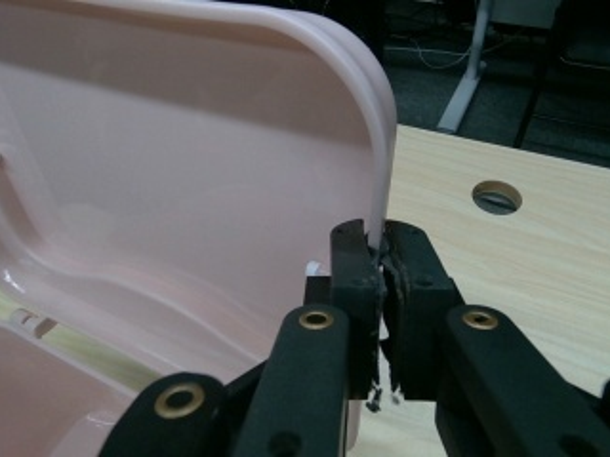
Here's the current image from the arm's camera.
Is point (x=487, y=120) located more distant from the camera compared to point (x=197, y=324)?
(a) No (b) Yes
b
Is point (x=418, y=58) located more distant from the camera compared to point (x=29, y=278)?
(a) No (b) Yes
b
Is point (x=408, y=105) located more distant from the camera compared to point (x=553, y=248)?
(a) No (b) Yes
b
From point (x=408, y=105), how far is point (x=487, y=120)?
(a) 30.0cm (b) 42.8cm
a
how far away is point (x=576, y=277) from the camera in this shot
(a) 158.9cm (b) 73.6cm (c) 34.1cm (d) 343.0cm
c
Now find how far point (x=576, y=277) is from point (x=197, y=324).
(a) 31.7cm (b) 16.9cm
a
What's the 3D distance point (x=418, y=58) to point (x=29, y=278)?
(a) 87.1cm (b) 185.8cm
b
